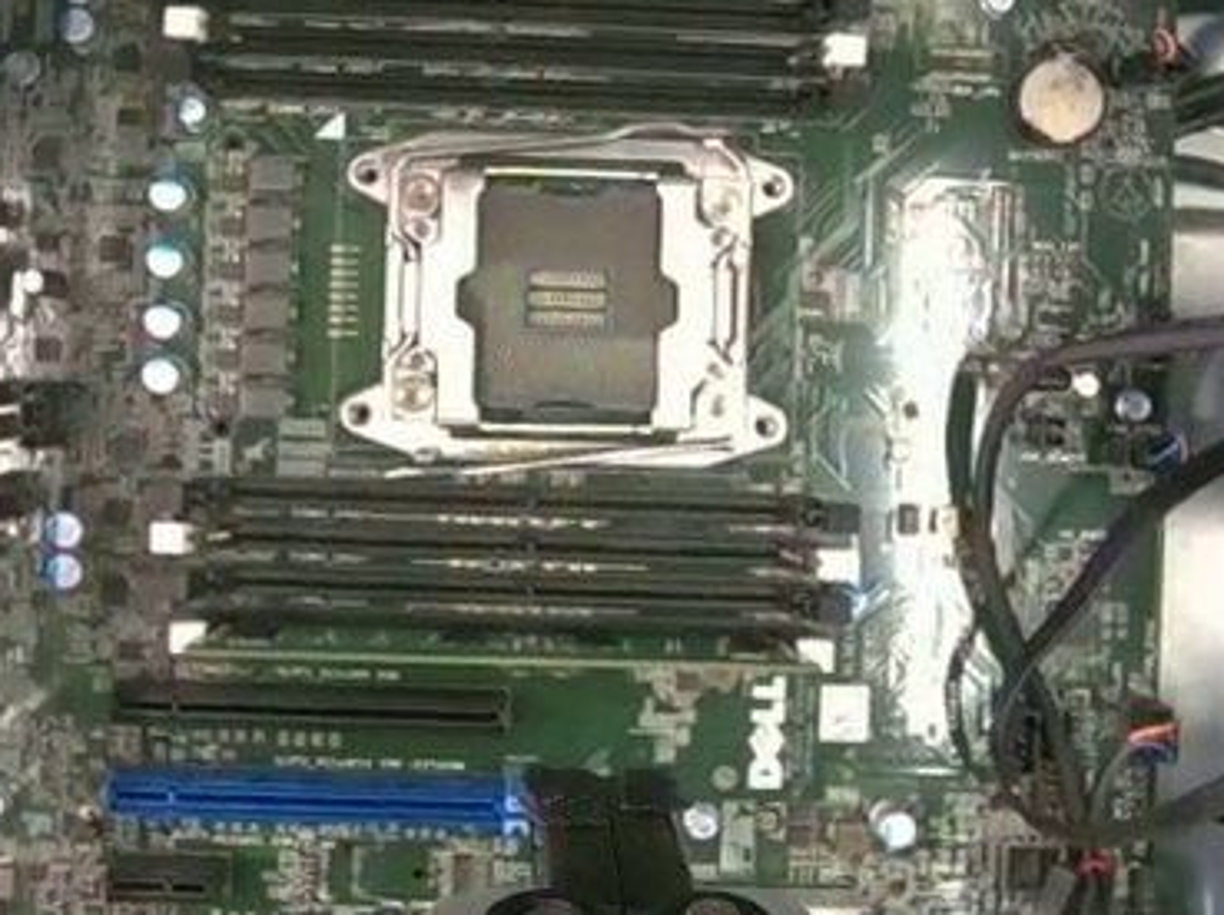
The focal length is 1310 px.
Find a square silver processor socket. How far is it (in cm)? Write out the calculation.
Location: (568, 270)
Opposite edges: (386, 291), (747, 301)
Span in the image = sqrt((747 - 386)^2 + (301 - 291)^2) = 361 px
True span: about 8.5 cm
Depth = focal length * true span / span in the image = 1310 * 8.5 / 361 = 30.8 cm
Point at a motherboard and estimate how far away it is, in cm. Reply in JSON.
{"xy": [399, 336], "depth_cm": 30.8}
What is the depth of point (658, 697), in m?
0.311
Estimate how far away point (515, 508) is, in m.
0.309
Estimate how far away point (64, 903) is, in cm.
30.9
